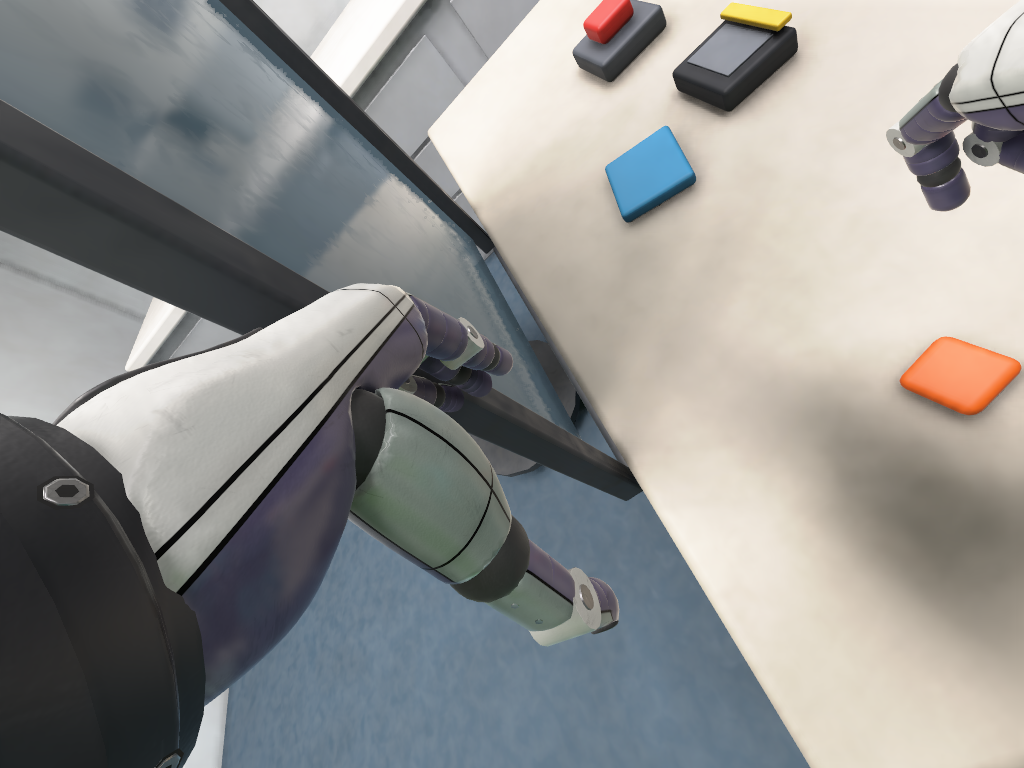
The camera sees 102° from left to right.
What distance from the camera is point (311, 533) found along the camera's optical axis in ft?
0.20

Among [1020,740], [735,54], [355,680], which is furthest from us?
[355,680]

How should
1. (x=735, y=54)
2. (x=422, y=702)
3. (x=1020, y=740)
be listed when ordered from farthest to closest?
(x=422, y=702) → (x=735, y=54) → (x=1020, y=740)

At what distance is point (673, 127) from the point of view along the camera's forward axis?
0.54 m

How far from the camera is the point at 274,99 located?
387mm

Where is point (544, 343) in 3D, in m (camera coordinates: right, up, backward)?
(0.120, 0.149, -1.526)

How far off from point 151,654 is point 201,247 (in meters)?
0.15

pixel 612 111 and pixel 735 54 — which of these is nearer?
pixel 735 54

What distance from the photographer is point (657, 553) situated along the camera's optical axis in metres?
1.10

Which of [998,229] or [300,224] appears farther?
[998,229]

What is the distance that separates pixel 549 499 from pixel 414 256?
1095 millimetres

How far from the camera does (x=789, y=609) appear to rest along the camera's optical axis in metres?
0.29

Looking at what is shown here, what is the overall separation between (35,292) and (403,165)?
329.0 cm

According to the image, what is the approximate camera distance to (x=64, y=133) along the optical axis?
0.527 ft

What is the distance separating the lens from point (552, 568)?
0.367 ft

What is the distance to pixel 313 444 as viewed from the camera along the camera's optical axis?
64 mm

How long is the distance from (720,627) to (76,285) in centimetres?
391.1

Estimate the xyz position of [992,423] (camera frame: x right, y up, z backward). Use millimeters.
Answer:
(310, -25, -267)

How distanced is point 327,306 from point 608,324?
416 mm

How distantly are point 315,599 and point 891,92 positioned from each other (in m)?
2.33

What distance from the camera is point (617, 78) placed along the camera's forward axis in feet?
2.14

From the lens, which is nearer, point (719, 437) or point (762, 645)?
point (762, 645)

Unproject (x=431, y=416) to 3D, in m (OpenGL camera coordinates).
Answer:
(-0.017, -0.007, -0.087)
